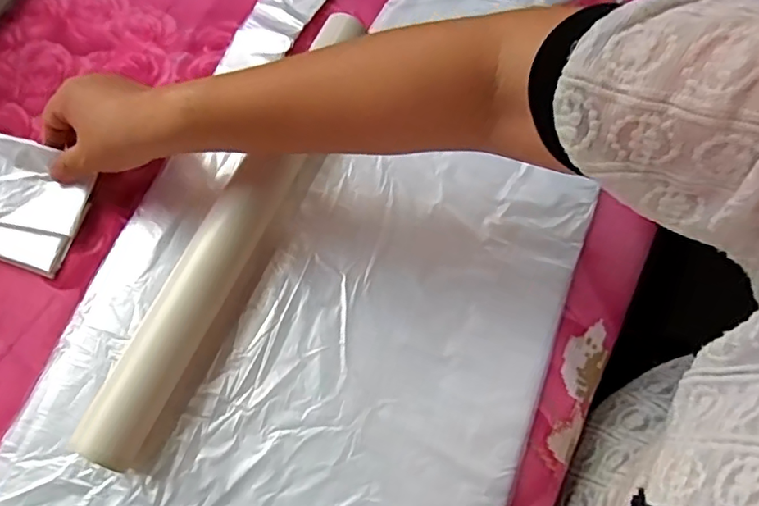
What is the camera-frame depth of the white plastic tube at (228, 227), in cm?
38.3
